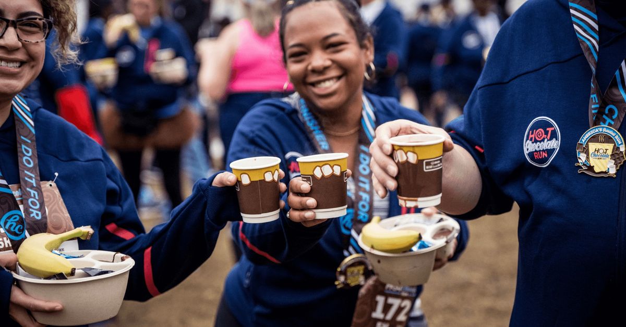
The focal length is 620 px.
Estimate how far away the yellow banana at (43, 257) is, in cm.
183.1
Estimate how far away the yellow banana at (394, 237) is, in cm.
213.5
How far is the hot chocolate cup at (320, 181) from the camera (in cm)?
207.0
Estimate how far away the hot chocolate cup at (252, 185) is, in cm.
205.5
